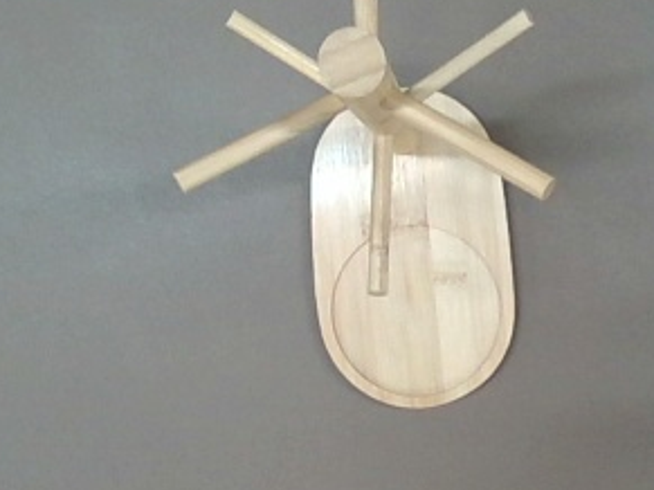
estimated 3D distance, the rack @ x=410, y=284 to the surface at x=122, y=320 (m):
0.211
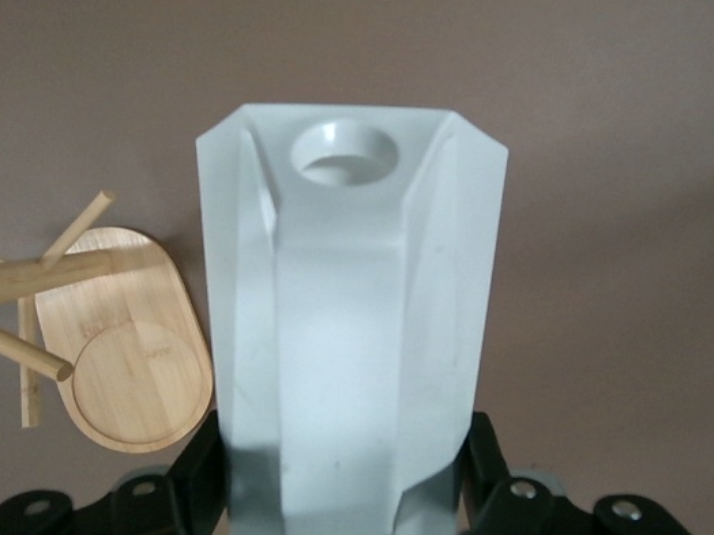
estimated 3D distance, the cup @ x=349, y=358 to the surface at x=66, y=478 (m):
0.539
